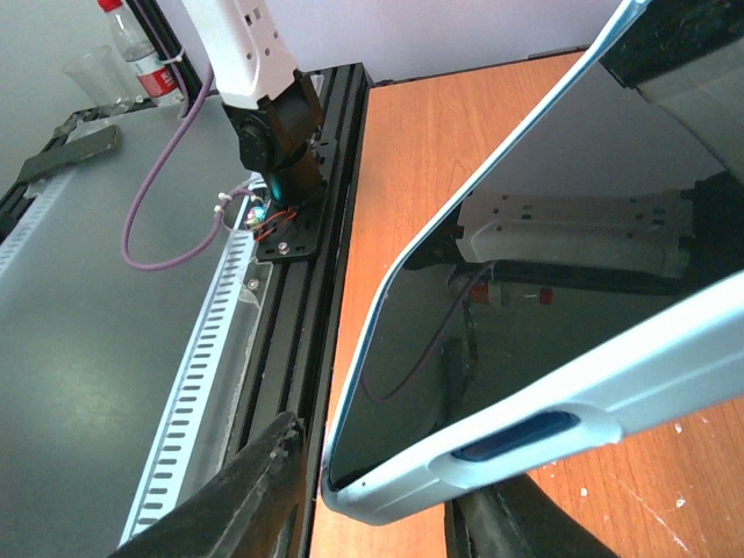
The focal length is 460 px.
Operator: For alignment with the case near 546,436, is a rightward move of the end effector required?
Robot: Yes
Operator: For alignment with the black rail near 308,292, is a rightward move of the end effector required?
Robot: No
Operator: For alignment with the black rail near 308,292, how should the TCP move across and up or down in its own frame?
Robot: Left: 70 millimetres / down: 156 millimetres
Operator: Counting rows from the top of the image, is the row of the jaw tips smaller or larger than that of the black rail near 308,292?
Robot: Larger
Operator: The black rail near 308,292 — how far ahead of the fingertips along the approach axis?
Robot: ~333 millimetres
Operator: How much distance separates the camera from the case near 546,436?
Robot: ~52 millimetres
